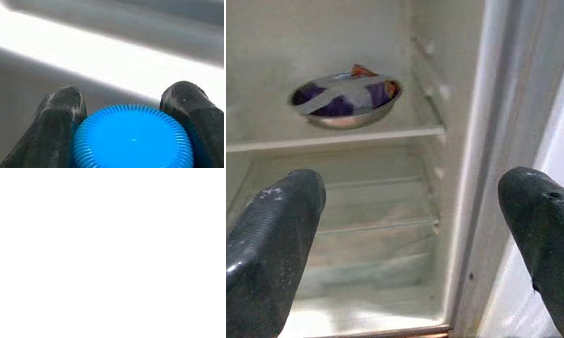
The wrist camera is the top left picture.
the cap at x=132, y=165 distance from lens	2.5 inches.
the spot at x=42, y=156 camera range	2.4 inches.
closer to viewer the spot at x=85, y=163 vs the spot at x=79, y=97	The spot at x=85, y=163.
measured depth of the spot at x=164, y=165	2.5 inches.
